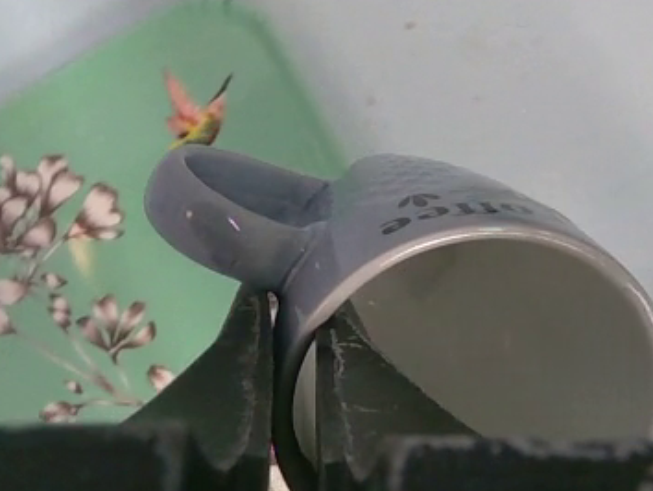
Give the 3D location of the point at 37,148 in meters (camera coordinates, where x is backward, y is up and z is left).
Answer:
(-0.405, 0.055, 0.165)

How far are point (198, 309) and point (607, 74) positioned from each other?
0.840ft

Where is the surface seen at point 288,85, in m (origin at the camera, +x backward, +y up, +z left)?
(-0.394, 0.088, 0.021)

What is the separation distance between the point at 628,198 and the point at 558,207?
0.037 m

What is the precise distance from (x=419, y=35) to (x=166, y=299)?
0.662ft

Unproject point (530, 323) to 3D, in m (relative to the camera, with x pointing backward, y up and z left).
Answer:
(-0.159, -0.017, -0.044)

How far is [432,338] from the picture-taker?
17.4 centimetres

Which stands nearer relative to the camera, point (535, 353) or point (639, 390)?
point (639, 390)

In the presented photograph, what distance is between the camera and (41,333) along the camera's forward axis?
1.337ft

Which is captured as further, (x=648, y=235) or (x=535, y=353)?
(x=648, y=235)

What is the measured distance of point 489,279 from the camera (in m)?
0.168

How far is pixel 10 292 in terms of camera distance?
0.408 meters

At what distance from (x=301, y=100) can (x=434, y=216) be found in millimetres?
285

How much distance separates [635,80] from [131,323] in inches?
12.00

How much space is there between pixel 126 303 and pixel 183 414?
13.16 inches

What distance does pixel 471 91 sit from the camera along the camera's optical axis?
0.390 m

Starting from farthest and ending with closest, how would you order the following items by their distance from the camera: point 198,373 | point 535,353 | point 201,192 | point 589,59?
point 589,59 → point 535,353 → point 201,192 → point 198,373

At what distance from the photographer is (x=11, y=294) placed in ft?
1.339

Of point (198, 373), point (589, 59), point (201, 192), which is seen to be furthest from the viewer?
point (589, 59)

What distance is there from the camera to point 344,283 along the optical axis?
0.379 feet

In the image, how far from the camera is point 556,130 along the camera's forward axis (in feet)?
1.271

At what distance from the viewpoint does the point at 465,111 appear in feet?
1.281

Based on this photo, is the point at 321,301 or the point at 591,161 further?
the point at 591,161
